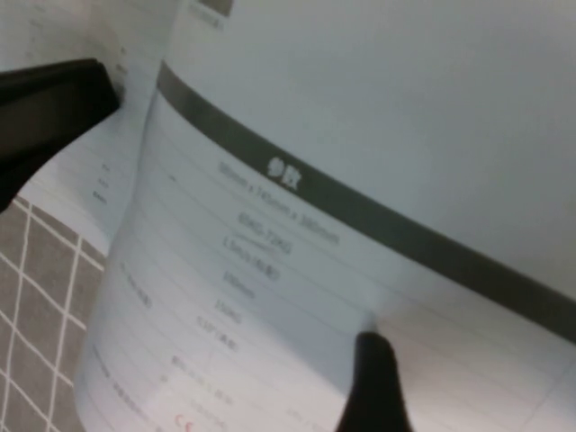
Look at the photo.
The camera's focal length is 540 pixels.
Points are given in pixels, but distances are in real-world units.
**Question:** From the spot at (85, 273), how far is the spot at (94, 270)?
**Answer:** Best guess: 0.009 m.

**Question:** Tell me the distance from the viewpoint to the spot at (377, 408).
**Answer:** That's 0.087 m.

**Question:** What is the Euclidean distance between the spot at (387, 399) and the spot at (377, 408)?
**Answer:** It's about 0.003 m.

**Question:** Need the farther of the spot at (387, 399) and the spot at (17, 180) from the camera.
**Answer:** The spot at (17, 180) sits farther back.

